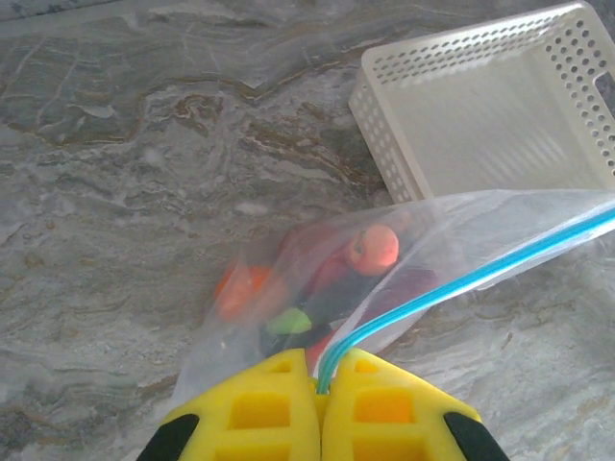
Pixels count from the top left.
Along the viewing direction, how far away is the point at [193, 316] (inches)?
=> 13.9 in.
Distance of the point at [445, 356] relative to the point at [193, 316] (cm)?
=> 26.5 cm.
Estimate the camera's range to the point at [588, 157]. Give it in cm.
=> 51.3 cm.
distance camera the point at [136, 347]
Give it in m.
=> 0.336 m.
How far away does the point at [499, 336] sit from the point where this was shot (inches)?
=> 16.7 in.
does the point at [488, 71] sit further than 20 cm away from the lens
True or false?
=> True.
